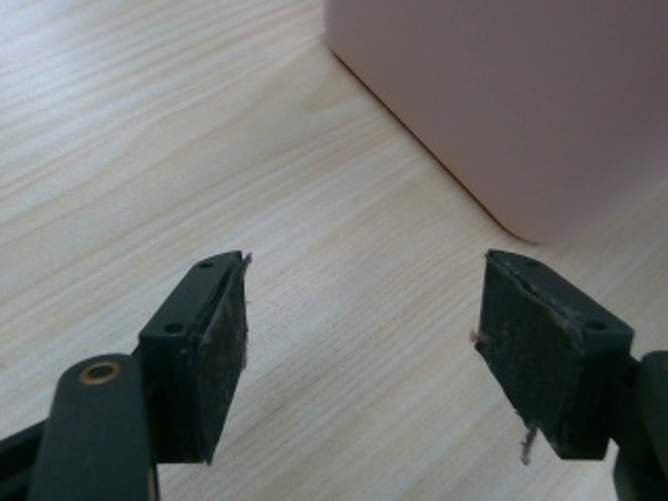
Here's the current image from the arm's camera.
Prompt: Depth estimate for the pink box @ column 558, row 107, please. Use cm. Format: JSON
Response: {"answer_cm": 13.5}

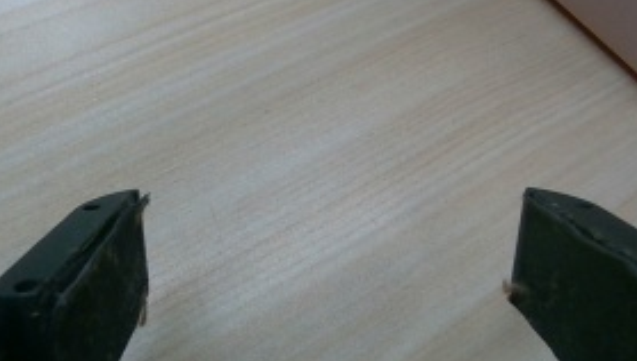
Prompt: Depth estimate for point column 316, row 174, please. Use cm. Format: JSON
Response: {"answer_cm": 13.8}

